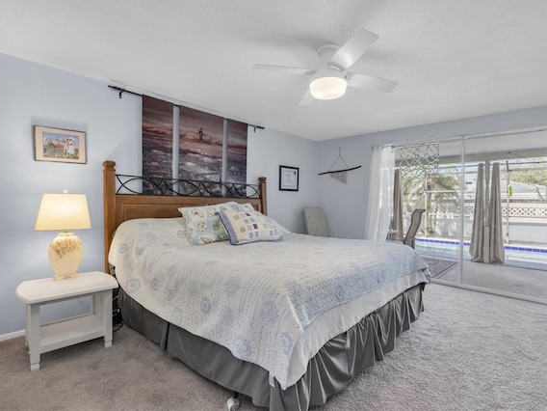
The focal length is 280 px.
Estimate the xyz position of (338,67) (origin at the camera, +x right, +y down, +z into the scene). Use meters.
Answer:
(0.47, -0.99, 2.00)

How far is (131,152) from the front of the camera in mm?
3065

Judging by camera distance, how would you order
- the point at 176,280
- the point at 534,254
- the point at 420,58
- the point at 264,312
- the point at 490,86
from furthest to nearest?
the point at 534,254 > the point at 490,86 > the point at 420,58 > the point at 176,280 > the point at 264,312

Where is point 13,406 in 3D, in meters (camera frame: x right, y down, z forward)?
(-1.43, 1.10, 1.56)

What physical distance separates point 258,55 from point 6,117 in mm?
2134

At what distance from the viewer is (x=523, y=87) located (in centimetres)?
282

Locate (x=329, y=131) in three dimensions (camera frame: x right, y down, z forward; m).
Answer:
(0.96, -1.25, 4.76)

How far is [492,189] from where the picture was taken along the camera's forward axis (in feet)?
13.8

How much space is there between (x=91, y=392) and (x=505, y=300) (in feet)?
14.1

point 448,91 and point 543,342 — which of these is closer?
point 543,342

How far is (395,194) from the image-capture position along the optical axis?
4582 millimetres

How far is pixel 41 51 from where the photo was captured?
7.57 feet

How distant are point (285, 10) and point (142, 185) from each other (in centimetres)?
230

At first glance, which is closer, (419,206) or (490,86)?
(490,86)

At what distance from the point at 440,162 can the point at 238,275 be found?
12.9 ft

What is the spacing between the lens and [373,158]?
461 cm

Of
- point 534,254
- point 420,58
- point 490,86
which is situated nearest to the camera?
point 420,58

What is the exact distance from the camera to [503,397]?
1674 mm

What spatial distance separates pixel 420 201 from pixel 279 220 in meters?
2.29

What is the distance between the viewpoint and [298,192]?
512cm

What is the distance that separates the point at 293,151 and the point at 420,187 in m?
2.17

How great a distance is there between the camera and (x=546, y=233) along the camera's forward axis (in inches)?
153

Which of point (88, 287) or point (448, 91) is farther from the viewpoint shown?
point (448, 91)
